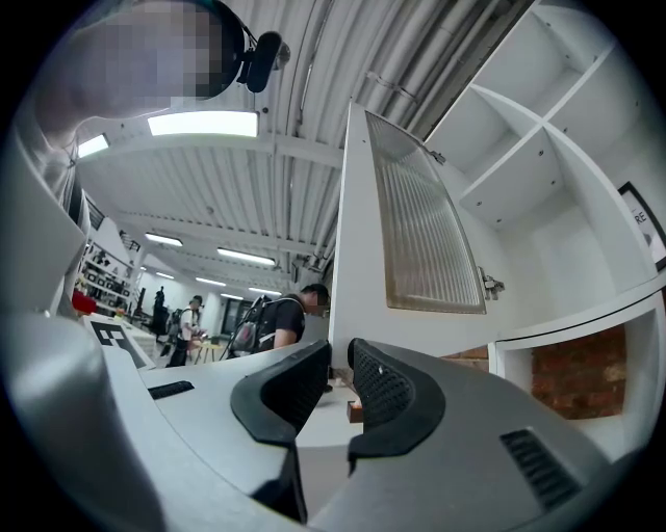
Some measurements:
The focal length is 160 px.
What's the camera depth reading for the point at (x=329, y=258)? (in meters) Roughly is fine. Leave out the unit.
=> 2.6
The door at (x=360, y=239) vs the point at (x=306, y=185): is the first one nearer the camera? True or false?
=> True
how far is the door at (x=360, y=239) from the point at (x=329, y=258) in real life
(in meters) Roughly is fine. Leave out the unit.
=> 2.5
Could you figure out which of the point at (x=233, y=186) and the point at (x=335, y=165) is farther away?
=> point at (x=233, y=186)
Estimate, in the real 3D scene, the distance from the point at (x=360, y=245) to the point at (x=296, y=243). (in meters) Roughly is fine. Leave out the unit.
=> 3.0
Estimate the distance from the camera to the point at (x=296, y=243). (in meters) Roughly is fine. Leave out the unit.
=> 3.0
I'm checking: the point at (x=360, y=245) further than 0.3 m from the camera? True or false?
=> False
What is the distance between the point at (x=306, y=185) and the point at (x=299, y=352), measured point to point? (in meters) Roughly is fine. Leave out the unit.
=> 2.0
